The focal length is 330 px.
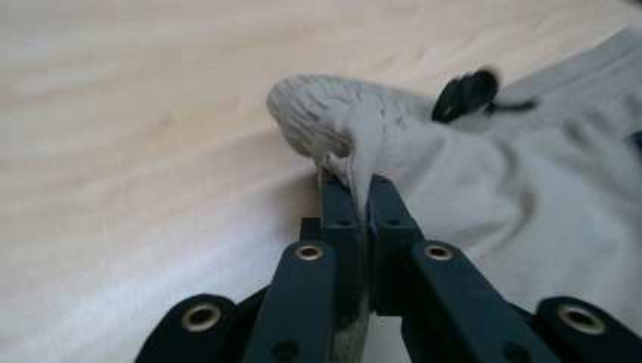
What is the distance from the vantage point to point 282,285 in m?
0.063

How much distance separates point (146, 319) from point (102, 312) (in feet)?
0.059

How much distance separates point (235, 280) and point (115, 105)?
135 millimetres

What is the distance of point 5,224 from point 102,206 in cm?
3.9

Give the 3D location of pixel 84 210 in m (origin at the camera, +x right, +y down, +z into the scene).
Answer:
(-0.113, 0.014, 0.156)

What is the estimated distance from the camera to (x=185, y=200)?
0.166 metres

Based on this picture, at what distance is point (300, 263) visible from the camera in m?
0.069

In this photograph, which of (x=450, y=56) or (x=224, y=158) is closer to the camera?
(x=224, y=158)

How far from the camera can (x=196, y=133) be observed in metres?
0.192

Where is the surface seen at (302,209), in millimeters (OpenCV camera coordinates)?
(-10, 14, 172)

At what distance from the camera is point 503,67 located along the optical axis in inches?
10.83

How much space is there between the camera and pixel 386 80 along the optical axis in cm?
24.4

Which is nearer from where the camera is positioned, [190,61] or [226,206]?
[226,206]

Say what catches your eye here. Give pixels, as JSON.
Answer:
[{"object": "gathered cloth", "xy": [341, 127]}]

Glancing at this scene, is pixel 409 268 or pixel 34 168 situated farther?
pixel 34 168

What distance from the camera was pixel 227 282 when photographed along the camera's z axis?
0.476 ft

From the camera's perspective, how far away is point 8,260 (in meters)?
0.139

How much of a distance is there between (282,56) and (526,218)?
0.199m
